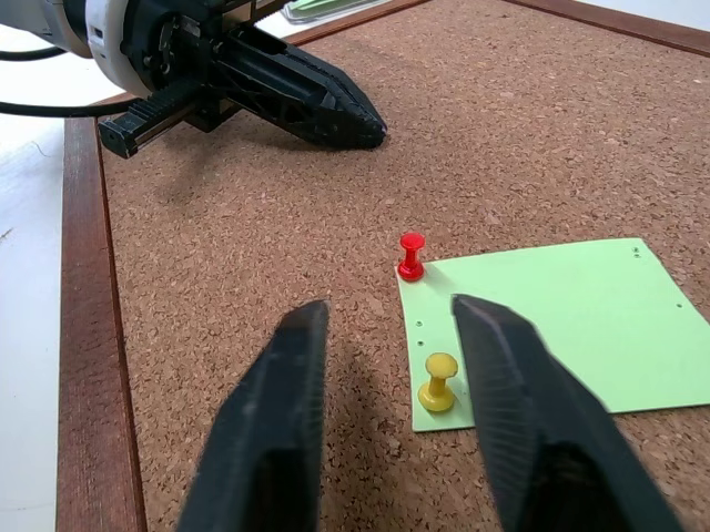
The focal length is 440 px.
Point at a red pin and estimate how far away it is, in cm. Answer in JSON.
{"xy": [412, 254], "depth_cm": 12.2}
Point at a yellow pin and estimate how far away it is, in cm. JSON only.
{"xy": [438, 381], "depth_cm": 9.5}
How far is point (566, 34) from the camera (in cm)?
22.7
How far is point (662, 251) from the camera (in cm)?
12.2
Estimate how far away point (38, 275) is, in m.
0.16
